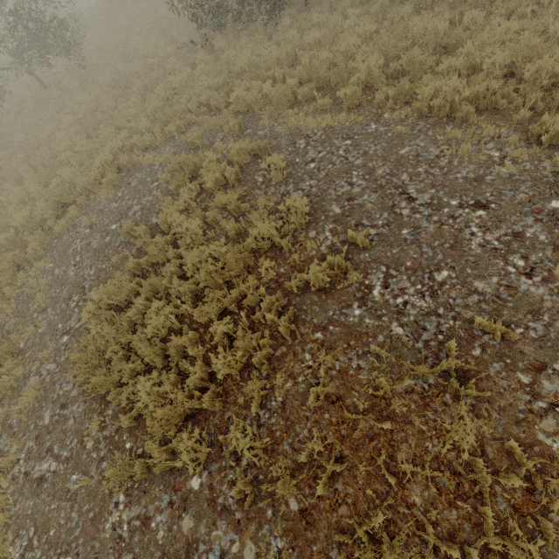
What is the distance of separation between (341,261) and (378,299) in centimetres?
87

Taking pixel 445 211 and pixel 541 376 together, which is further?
pixel 445 211

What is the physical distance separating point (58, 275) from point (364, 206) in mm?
8259

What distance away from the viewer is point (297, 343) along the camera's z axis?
4652 mm

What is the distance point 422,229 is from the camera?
5.04 metres

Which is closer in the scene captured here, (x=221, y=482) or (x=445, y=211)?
(x=221, y=482)

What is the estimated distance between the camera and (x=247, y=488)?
12.0ft

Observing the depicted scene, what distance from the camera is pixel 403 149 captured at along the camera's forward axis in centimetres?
620

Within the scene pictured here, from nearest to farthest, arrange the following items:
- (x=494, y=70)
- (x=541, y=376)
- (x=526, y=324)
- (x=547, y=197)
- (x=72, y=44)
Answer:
(x=541, y=376), (x=526, y=324), (x=547, y=197), (x=494, y=70), (x=72, y=44)

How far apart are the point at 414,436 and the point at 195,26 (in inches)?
813

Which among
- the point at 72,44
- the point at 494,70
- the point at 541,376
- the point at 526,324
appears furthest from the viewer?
the point at 72,44

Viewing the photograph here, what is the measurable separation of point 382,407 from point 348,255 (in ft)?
8.58

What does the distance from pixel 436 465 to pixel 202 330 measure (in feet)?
13.4

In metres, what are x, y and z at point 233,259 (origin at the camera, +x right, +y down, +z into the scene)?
(-0.89, -0.38, 5.44)

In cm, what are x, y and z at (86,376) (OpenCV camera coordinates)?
(-365, 185, 530)

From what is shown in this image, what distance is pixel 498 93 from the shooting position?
5.81 metres

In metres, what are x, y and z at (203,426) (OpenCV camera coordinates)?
(-1.19, 2.33, 4.42)

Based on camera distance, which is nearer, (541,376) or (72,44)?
(541,376)

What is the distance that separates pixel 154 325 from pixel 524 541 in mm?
5733

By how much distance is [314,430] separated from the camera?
370 centimetres

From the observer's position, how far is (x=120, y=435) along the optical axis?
188 inches

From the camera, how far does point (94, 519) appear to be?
4207mm
